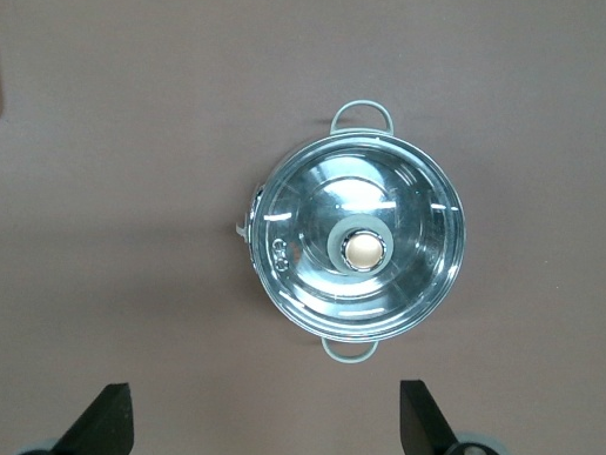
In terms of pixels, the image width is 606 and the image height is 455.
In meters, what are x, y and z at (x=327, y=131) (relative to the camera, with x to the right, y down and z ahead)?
(0.033, -0.132, 0.624)

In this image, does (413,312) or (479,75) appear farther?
(479,75)

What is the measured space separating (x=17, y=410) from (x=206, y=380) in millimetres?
295

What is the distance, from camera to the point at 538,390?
2.225 ft

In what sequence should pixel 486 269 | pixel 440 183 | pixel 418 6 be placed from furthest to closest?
pixel 486 269, pixel 418 6, pixel 440 183

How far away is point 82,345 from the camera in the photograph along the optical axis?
66.6cm

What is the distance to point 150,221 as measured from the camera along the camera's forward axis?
641 mm

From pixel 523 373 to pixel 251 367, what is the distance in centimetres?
40.2

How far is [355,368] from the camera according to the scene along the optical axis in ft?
2.207

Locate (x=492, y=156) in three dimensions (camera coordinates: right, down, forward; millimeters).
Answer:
(262, -97, 629)

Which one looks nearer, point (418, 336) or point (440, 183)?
point (440, 183)

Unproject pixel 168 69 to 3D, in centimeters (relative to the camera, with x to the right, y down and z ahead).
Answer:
(-18.3, -21.4, 61.1)

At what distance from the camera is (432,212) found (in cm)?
55.1

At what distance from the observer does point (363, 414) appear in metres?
0.682

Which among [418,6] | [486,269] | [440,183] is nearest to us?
[440,183]

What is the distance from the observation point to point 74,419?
68.1 cm

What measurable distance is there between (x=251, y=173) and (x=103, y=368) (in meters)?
0.366

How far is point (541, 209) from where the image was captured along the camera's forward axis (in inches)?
25.17

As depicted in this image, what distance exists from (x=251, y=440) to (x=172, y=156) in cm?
43.7

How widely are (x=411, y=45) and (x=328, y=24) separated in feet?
0.378

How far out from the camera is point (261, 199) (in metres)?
0.519

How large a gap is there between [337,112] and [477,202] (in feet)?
0.774

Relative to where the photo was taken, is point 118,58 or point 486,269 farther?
point 486,269
